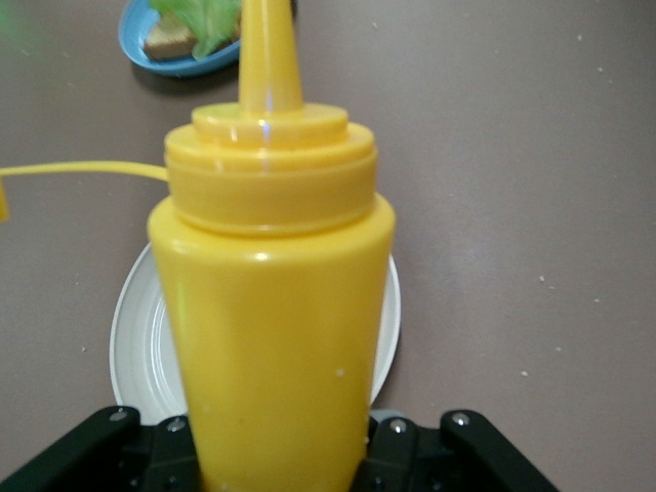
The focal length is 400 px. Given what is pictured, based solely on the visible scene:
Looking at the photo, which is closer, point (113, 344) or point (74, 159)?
point (113, 344)

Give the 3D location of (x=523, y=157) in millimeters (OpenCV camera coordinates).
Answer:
(137, -64, 281)

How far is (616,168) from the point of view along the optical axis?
260 millimetres

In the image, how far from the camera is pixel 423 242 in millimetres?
272

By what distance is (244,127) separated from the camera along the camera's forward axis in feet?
0.206

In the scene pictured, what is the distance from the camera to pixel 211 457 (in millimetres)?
84

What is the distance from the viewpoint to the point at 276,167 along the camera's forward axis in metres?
0.061

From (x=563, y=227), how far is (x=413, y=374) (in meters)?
0.134

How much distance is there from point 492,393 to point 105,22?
0.618 m

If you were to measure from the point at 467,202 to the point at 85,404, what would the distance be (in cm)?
30.8

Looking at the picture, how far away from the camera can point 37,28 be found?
55.6cm

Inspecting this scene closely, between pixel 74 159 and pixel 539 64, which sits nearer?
pixel 539 64

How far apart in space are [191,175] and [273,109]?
0.018m

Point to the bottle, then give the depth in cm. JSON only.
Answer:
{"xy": [271, 318], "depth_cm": 6.5}

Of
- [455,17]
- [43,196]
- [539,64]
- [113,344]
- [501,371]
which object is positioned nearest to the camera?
[501,371]

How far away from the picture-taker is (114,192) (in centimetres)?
37.1

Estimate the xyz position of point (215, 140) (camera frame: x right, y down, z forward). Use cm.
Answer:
(-1.9, -1.7, 6.4)

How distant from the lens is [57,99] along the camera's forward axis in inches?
18.27
